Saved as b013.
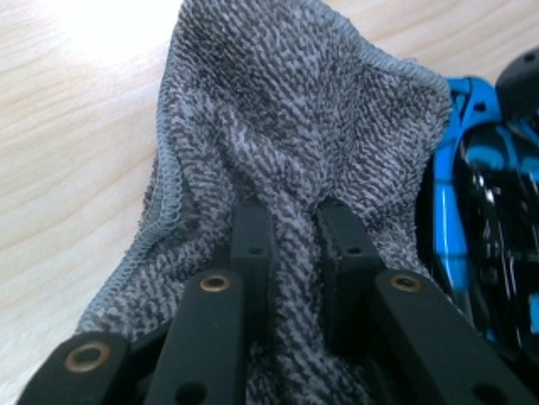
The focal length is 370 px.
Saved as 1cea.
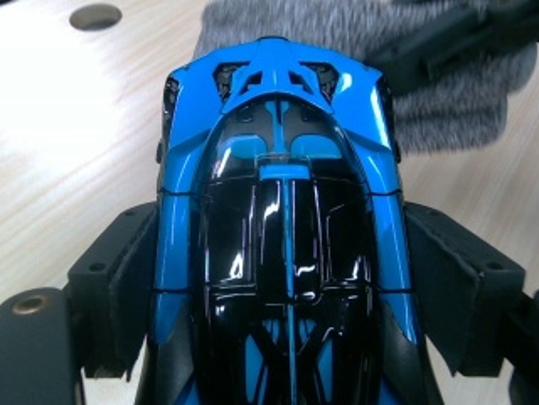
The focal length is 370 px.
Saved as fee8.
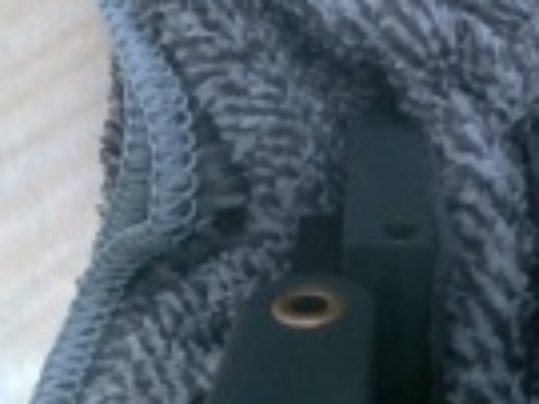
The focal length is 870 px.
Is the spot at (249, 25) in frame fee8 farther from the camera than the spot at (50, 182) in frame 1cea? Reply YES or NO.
NO
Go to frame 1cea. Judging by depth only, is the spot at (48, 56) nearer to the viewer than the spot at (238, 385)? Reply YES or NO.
NO
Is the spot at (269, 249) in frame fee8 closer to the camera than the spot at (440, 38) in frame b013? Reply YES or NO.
YES
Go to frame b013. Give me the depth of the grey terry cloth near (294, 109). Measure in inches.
3.5 inches
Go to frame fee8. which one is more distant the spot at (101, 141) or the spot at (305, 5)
the spot at (101, 141)
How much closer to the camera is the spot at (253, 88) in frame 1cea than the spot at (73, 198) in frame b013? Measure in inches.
0.9 inches
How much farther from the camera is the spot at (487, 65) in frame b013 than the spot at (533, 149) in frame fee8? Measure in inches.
4.2 inches
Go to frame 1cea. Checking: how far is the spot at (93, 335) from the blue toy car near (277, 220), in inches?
1.6 inches
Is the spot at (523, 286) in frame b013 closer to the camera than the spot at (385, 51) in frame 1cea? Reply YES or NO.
YES
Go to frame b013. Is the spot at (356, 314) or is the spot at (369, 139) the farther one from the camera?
the spot at (369, 139)
